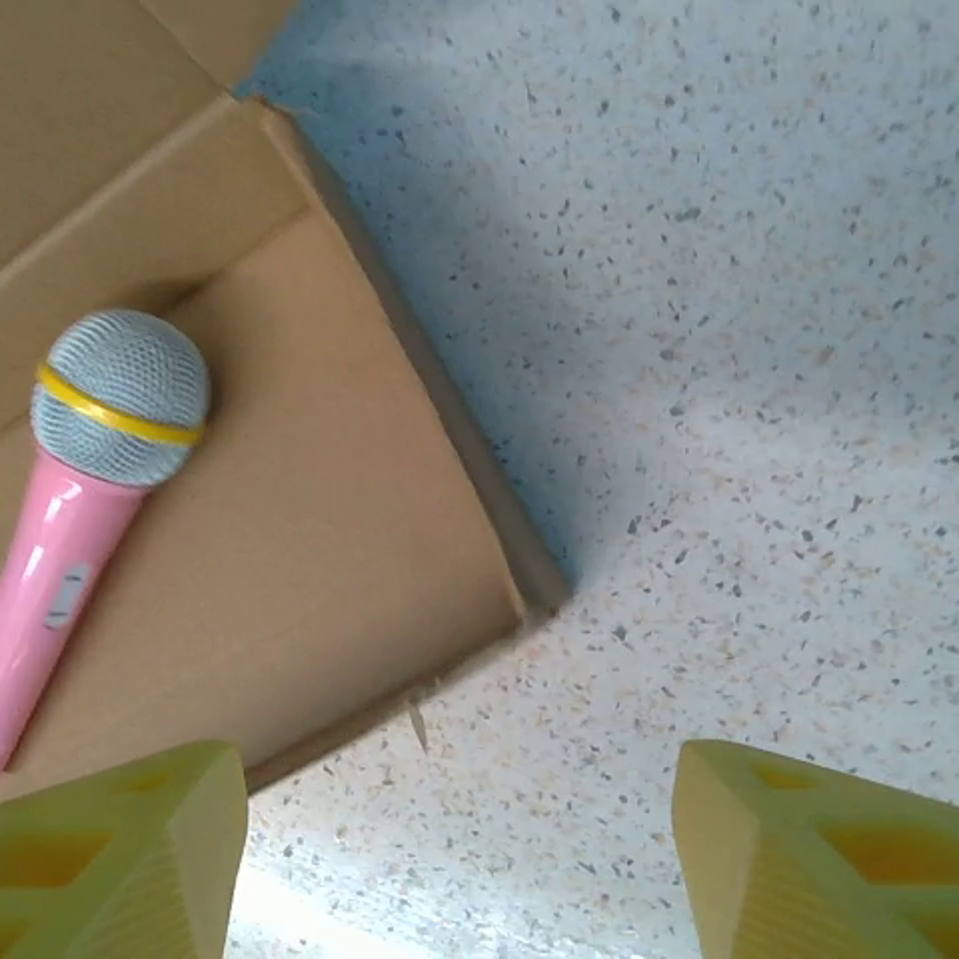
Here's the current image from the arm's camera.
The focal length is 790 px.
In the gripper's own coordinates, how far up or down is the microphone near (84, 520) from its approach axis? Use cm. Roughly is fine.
5 cm down.

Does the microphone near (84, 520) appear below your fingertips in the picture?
No.

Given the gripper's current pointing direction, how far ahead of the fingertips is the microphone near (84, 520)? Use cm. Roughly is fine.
15 cm.

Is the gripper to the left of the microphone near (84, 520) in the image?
No.

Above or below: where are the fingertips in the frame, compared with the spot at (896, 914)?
Above.

